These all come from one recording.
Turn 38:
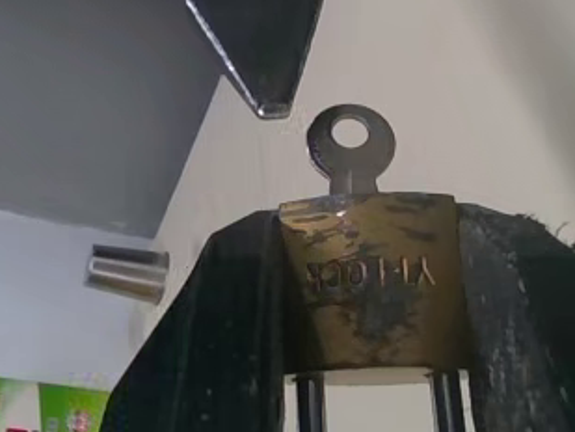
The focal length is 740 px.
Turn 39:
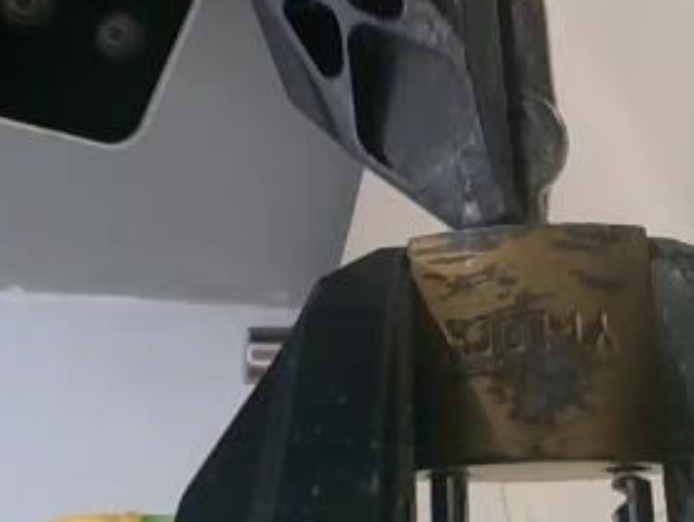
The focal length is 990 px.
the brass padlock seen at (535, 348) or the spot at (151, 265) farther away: spot at (151, 265)
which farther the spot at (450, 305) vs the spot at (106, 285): spot at (106, 285)
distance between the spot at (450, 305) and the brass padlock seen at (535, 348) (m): 0.009
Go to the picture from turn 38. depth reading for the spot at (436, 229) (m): 0.088
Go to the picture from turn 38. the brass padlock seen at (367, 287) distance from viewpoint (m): 0.088
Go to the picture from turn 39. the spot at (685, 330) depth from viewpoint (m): 0.082
